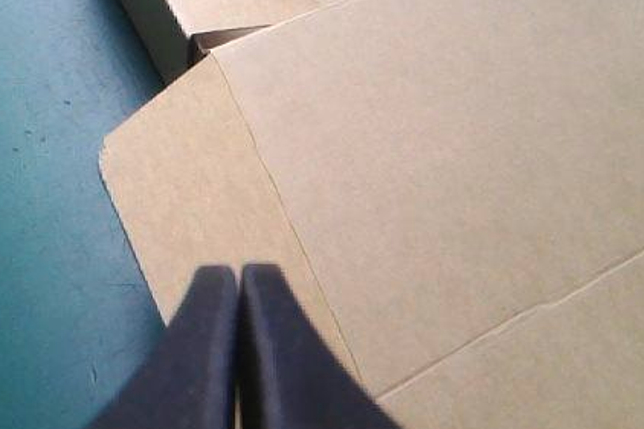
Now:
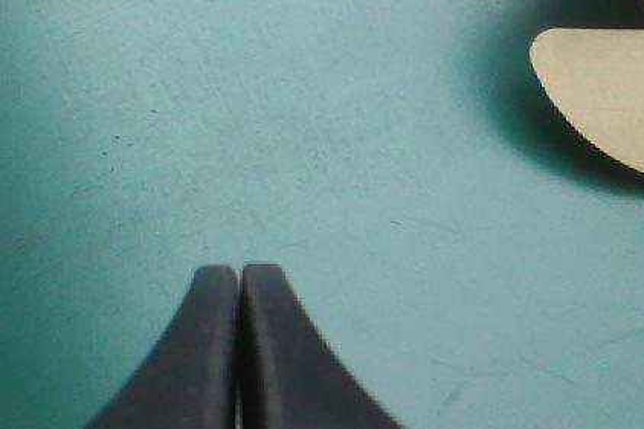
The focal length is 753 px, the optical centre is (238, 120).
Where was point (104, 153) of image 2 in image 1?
[16, 149]
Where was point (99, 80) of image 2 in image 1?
[9, 70]
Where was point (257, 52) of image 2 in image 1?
hidden
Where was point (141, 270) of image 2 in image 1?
[57, 272]
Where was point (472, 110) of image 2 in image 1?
hidden
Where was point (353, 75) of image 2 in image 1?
hidden
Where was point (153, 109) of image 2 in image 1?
[67, 100]
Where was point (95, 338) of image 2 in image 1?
[10, 345]
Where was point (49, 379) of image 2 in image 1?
out of view
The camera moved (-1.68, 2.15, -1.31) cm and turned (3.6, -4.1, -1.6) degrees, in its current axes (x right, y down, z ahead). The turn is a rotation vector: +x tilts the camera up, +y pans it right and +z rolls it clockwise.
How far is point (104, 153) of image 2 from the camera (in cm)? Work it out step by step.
Match in image 1: (16, 149)
Lens distortion: small
Without the rotation = (16, 149) rotated by (-3.6, 4.1, 1.6) degrees = (71, 190)
Parallax in y = 190 − 153 = 37 px
Pixels from centre = 190 − 120 = 70 px
Depth = (focal length × move down − pixels from centre × move ahead) ÷ parallax = (753 × 2.15 − 70 × (-1.31)) ÷ 37 = (1618.95 − (-91.7)) ÷ 37 = 1710.65 ÷ 37 = 46.2 cm
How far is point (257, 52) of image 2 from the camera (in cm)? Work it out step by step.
Match in image 1: hidden, so can't triangulate
Depth by eye ≈ 50.0 cm
